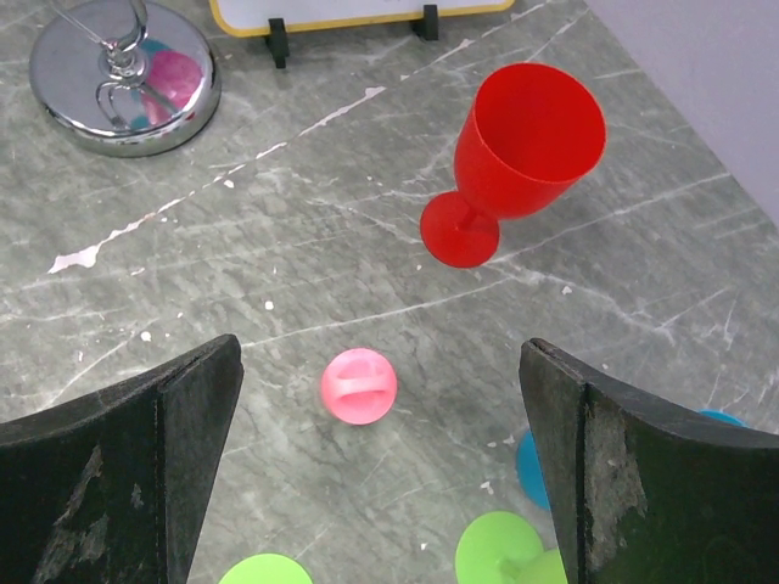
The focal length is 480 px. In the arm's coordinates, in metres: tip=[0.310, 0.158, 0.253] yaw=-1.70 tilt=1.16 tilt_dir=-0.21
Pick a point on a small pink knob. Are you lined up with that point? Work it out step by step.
Small pink knob: at (358, 380)
Where the gripper would land if lowered straight down: (354, 375)
Gap right in the picture: about 0.002 m
Gap up in the picture: about -0.003 m
Picture right, in the arm's axes = (cos(yaw), sin(yaw)) = (cos(-1.70), sin(-1.70)) = (-0.129, -0.992)
Picture up, in the arm's axes = (-sin(yaw), cos(yaw)) = (0.992, -0.129)
Move = gap right * picture right + gap up * picture up = 0.002 * (-0.129, -0.992) + (-0.003) * (0.992, -0.129) = (-0.003, -0.002) m
New position = tip + move = (0.310, 0.158) + (-0.003, -0.002) = (0.307, 0.156) m
Length of the move = sqrt((-0.003)^2 + (-0.002)^2) = 0.004 m
Lined up (within 0.02 m)? 0.004 < 0.02, so yes
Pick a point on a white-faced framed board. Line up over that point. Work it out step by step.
White-faced framed board: at (314, 18)
Where the gripper would land if lowered straight down: (354, 375)
Gap right in the picture: about -0.035 m
Gap up in the picture: about 0.325 m
Picture right, in the arm's axes = (cos(yaw), sin(yaw)) = (cos(-1.70), sin(-1.70)) = (-0.129, -0.992)
Picture up, in the arm's axes = (-sin(yaw), cos(yaw)) = (0.992, -0.129)
Move = gap right * picture right + gap up * picture up = -0.035 * (-0.129, -0.992) + 0.325 * (0.992, -0.129) = (0.327, -0.007) m
New position = tip + move = (0.310, 0.158) + (0.327, -0.007) = (0.637, 0.151) m
Length of the move = sqrt(0.327^2 + (-0.007)^2) = 0.327 m
Already lined up (within 0.02 m)? 0.327 >= 0.02, so no
